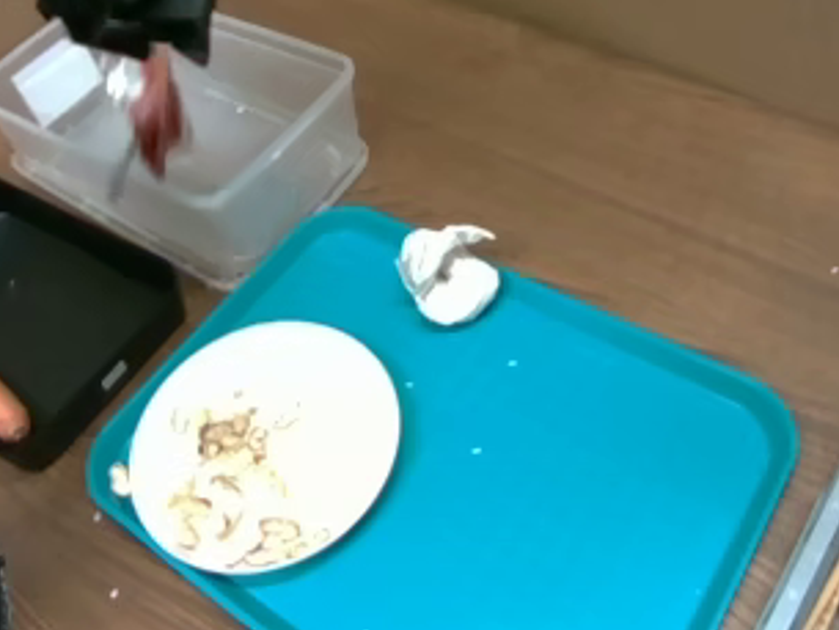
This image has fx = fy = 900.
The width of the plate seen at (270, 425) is 19 cm.
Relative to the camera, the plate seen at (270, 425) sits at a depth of 62 cm.
